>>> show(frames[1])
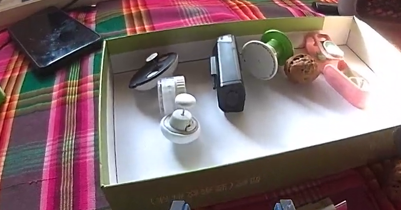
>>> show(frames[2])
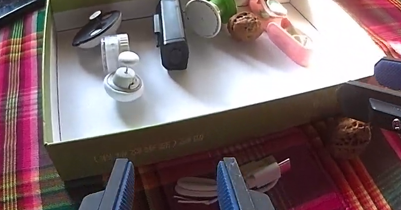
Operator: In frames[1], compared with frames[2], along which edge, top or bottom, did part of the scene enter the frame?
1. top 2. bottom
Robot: 1.
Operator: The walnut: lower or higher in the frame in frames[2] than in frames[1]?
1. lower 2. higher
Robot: 2.
